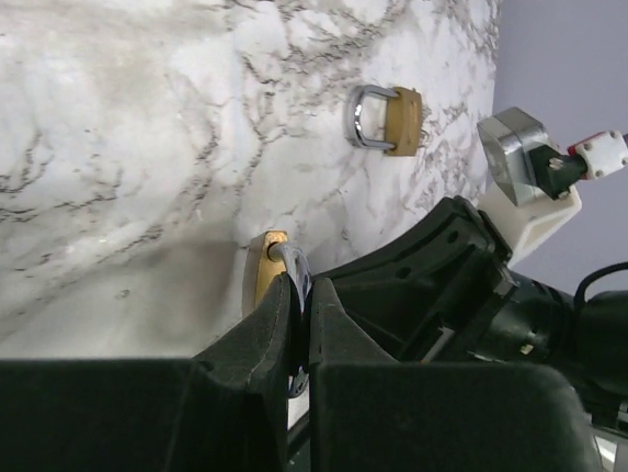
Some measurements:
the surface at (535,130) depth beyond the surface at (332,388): 17 cm
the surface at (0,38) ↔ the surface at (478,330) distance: 23 cm
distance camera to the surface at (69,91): 15 cm
